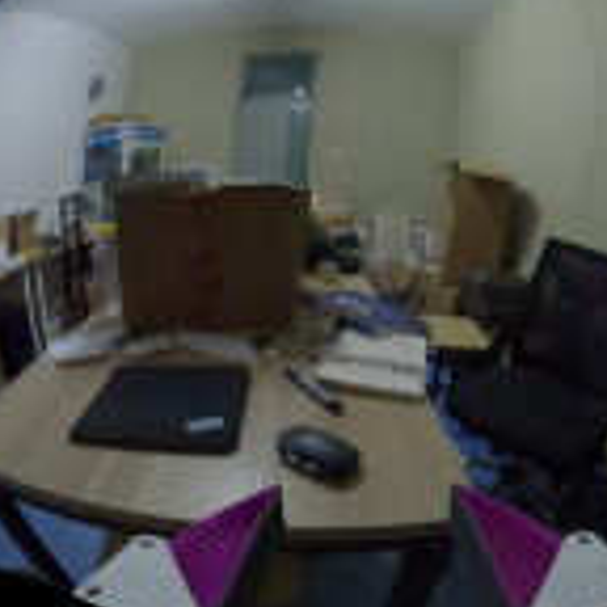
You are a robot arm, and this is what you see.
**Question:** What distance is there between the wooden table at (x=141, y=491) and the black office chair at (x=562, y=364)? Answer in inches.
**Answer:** 54.1in

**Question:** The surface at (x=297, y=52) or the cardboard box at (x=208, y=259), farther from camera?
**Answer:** the surface at (x=297, y=52)

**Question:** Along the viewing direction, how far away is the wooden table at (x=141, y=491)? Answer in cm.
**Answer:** 34.2cm

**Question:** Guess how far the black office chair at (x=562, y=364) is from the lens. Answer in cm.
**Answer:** 110.8cm

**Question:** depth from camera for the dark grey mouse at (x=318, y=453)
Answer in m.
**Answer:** 0.381m

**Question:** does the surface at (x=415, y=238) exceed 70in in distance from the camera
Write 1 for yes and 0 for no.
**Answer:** 1

